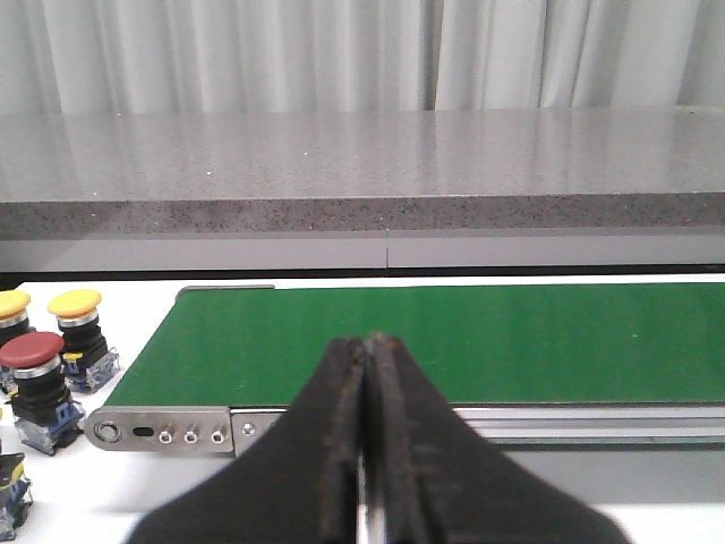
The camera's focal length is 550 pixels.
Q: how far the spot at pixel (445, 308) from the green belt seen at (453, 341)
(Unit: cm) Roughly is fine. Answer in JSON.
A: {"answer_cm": 5}
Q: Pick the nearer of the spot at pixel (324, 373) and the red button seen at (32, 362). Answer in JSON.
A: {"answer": "spot at pixel (324, 373)"}
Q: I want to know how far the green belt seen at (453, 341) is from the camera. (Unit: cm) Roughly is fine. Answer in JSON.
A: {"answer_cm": 37}
